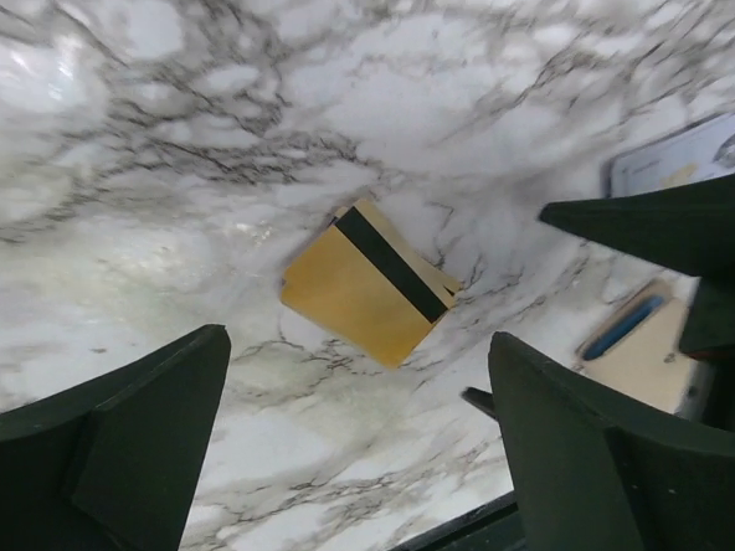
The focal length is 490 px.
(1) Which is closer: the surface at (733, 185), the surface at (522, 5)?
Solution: the surface at (733, 185)
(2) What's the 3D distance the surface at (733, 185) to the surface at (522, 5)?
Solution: 12.0cm
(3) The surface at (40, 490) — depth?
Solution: 6.8cm
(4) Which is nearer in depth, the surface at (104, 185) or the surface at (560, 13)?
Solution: the surface at (104, 185)
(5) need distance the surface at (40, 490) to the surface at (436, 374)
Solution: 24.9cm
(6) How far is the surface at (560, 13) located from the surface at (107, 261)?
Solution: 23.5cm
